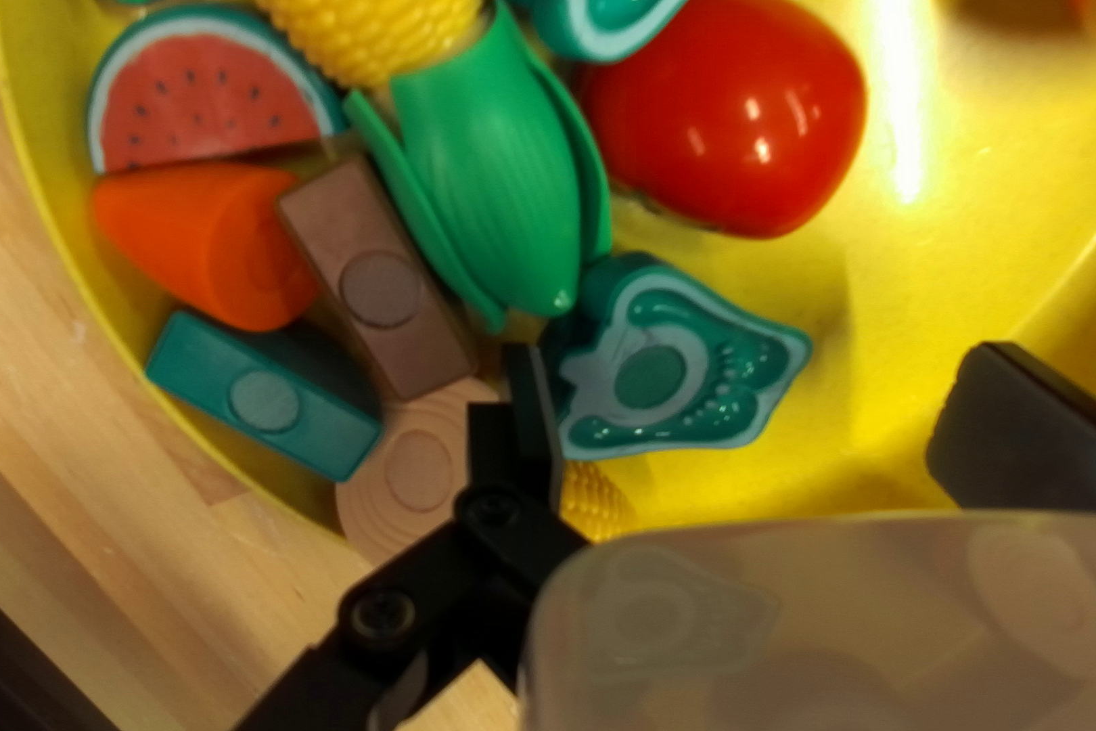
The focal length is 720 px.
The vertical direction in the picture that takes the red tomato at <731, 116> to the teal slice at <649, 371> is down.
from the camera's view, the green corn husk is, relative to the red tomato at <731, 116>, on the left.
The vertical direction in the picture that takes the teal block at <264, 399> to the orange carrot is up.
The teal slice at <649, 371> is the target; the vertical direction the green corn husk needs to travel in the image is down.
